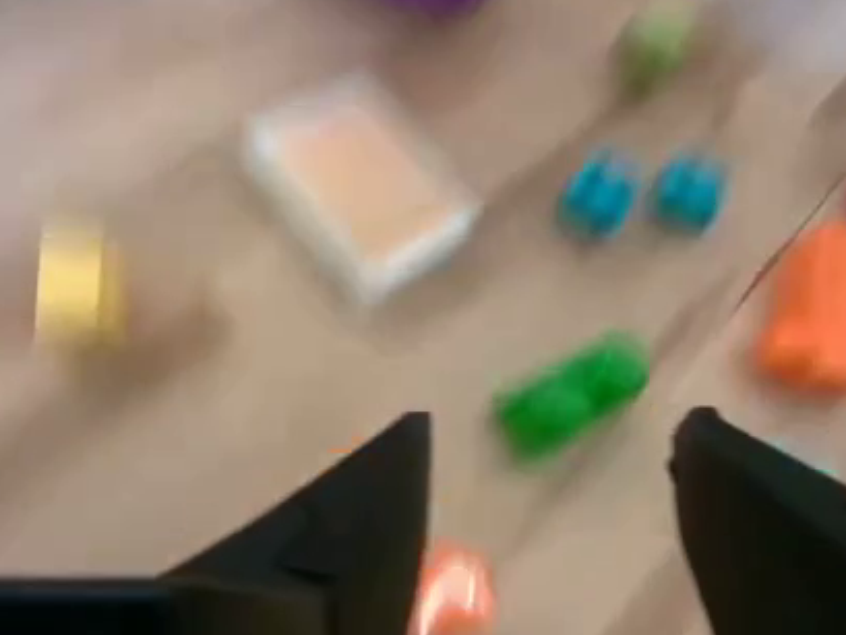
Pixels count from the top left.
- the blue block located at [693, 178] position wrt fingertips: right: 98 mm; up: 4 mm; forward: 265 mm
